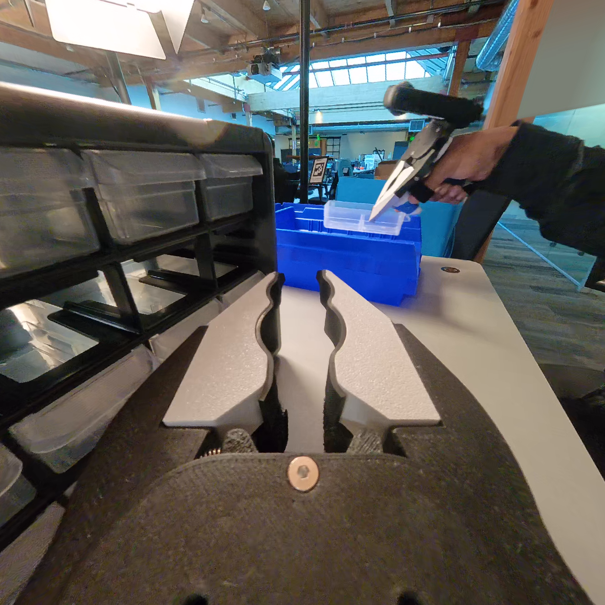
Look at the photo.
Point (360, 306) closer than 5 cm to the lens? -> no
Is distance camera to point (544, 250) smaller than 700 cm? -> yes
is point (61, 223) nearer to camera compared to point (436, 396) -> no
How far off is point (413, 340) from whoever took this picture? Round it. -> 9 cm
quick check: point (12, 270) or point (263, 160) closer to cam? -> point (12, 270)
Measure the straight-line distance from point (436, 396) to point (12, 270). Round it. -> 15 cm
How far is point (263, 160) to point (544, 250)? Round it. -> 464 cm
